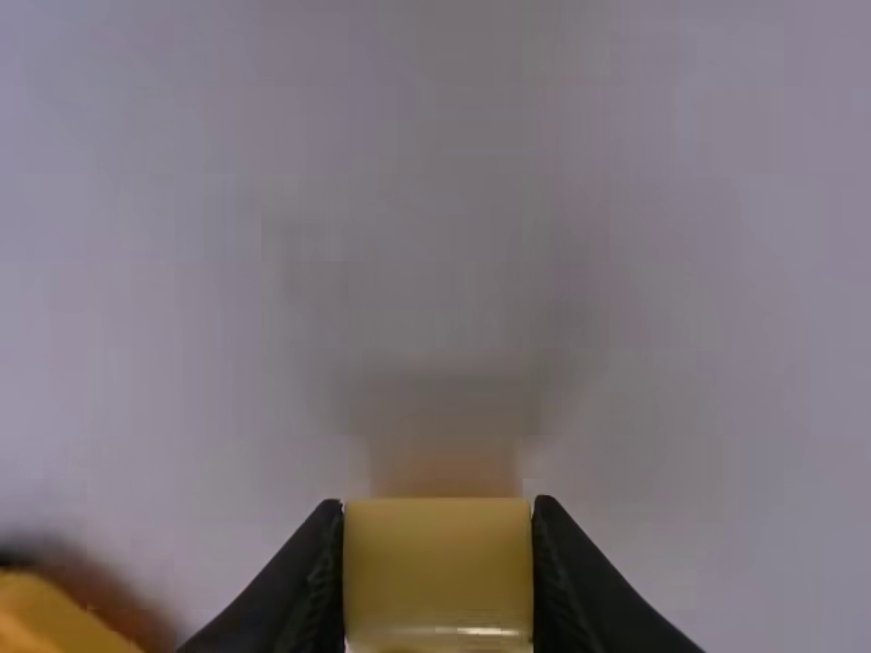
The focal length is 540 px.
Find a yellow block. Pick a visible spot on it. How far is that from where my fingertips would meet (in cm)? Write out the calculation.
Where the fingertips would meet: at (441, 528), depth ≈ 9.5 cm
Yellow block: at (437, 567), depth ≈ 8.3 cm
Forward = object depth - fingertip depth = 8.3 - 9.5 = -1.2 cm
Right of the fingertips ≈ -0.1 cm
Down from the fingertips ≈ 0.2 cm
Total distance = sqrt(forward^2 + right^2 + down^2) = sqrt((-1.2)^2 + (-0.1)^2 + 0.2^2) = 1.2 cm
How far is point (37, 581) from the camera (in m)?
0.115
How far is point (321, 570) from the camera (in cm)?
7.2
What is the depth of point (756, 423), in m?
0.103
